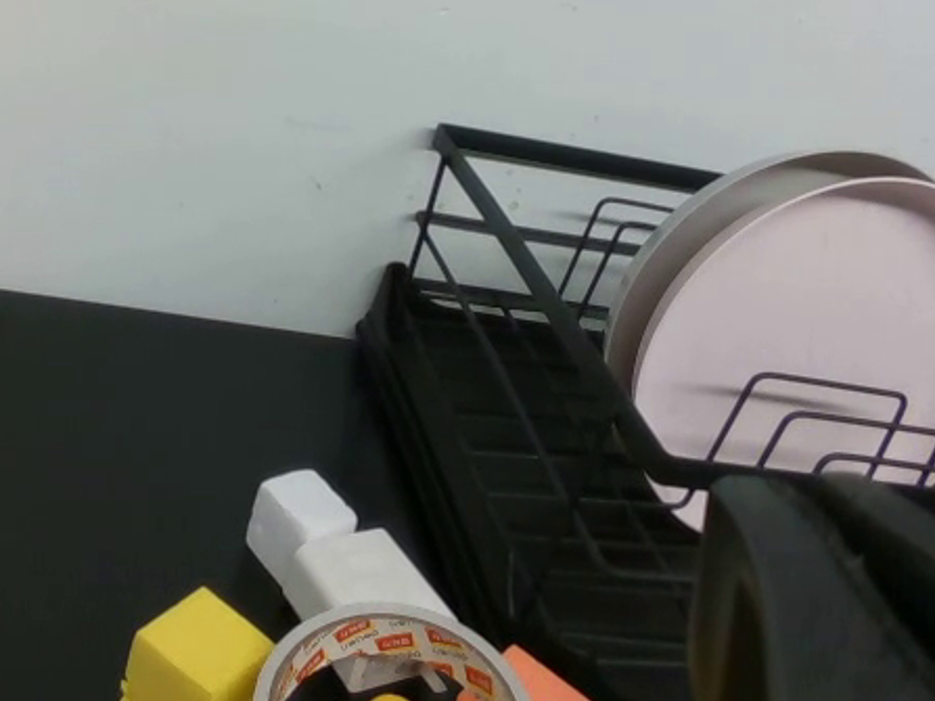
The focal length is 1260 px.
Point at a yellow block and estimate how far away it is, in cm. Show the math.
Location: (197, 660)
Endpoints: (131, 646), (253, 685)
Span in the image = sqrt((253 - 131)**2 + (685 - 646)**2) = 128 px
Physical span ~ 4.3 cm
Distance = focal length * physical span / span in the image = 1260 * 4.3 / 128 = 42.3 cm
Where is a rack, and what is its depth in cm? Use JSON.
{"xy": [532, 453], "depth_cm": 64.3}
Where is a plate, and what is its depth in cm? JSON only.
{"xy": [852, 283], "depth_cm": 58.8}
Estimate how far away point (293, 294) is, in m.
0.732
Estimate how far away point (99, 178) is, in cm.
67.6
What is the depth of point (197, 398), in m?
0.634
